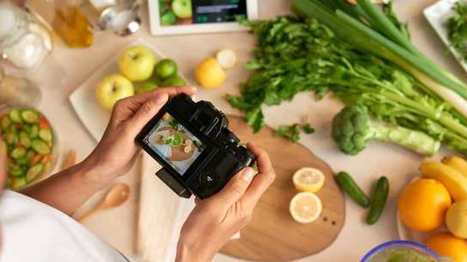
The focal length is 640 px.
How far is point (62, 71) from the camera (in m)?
1.29
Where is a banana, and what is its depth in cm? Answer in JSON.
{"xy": [457, 187], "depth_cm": 109.5}
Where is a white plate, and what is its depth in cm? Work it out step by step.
Location: (90, 95)
Endpoints: (82, 122), (137, 40)
Apparent span = sqrt((137 - 82)^2 + (122 - 40)^2) = 99 px
Real span: about 19.2 cm
Distance = focal length * real span / apparent span = 640 * 19.2 / 99 = 124.1 cm
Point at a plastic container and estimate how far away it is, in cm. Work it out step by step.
Location: (27, 146)
Endpoints: (17, 106), (35, 182)
Apparent span = sqrt((35 - 17)^2 + (182 - 106)^2) = 78 px
Real span: about 14.7 cm
Distance = focal length * real span / apparent span = 640 * 14.7 / 78 = 120.6 cm
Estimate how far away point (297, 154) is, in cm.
119.7
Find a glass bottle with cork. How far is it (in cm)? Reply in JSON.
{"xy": [53, 9], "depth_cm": 130.0}
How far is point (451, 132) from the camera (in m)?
1.17
